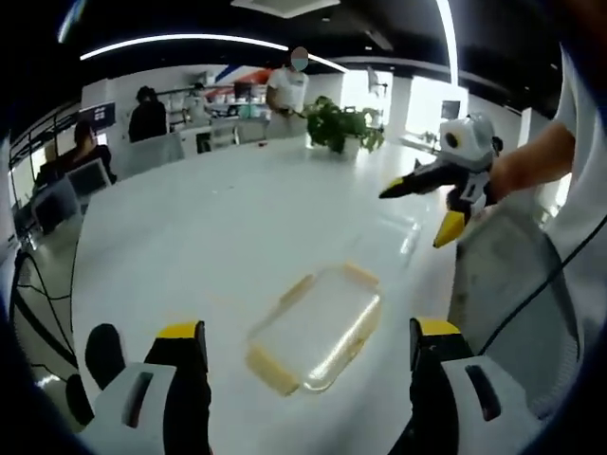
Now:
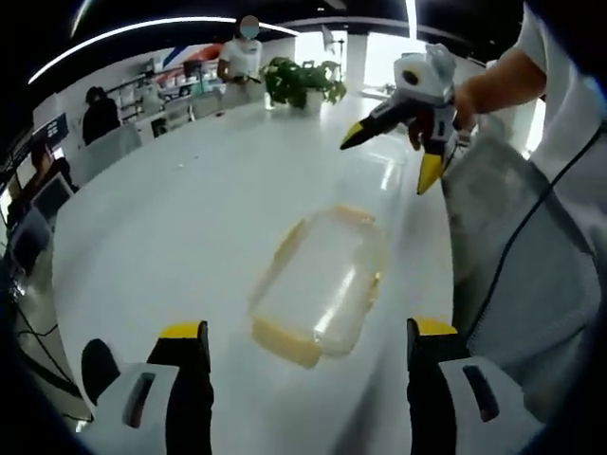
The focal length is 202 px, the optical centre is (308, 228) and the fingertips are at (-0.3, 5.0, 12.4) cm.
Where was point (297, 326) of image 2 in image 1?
[283, 361]
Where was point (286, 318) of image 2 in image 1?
[277, 352]
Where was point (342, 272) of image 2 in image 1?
[338, 326]
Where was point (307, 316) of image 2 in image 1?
[295, 356]
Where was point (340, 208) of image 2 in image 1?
[348, 266]
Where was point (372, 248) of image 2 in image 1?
[367, 310]
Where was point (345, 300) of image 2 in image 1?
[331, 349]
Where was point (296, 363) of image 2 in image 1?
[275, 389]
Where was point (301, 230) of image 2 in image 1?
[307, 283]
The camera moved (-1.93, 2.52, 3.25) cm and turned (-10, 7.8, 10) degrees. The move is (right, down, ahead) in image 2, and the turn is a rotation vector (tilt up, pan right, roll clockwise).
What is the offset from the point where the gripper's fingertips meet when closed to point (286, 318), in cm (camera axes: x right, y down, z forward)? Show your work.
Same point in image 1: (277, 352)
Lens distortion: noticeable, but triangulation still works here
Corrected for the turn = (277, 352) rotated by (10, -7.8, -10) degrees = (270, 315)
Shift in x = 270 - 286 = -16 px
Pixels from centre = 270 - 308 = -38 px
Depth = (focal length * move right - pixels from centre * move ahead) / shift = (202 * (-1.93) - (-38) * 3.25) / (-16) = (-389.86 - (-123.5)) / (-16) = -266.36 / (-16) = 16.6 cm
Right of the camera: about -1.9 cm
Down from the camera: about 8.0 cm
Offset = (right, down, depth) - fingertips = (-1.9, 8.0, 16.6) - (-0.3, 5.0, 12.4) = (-1.6, 3.0, 4.2) cm
Would closing now pinch that exact spot? no
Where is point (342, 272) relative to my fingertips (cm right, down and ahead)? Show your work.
Same point in image 1: (338, 326)
Lens distortion: too large to triangulate
Depth by eye: about 21.2 cm
Right of the camera: about 3.7 cm
Down from the camera: about 4.8 cm
Offset = (right, down, depth) - fingertips = (3.7, 4.8, 21.2) - (-0.3, 5.0, 12.4) = (4.0, -0.2, 8.8) cm
Would closing now pinch that exact spot? no
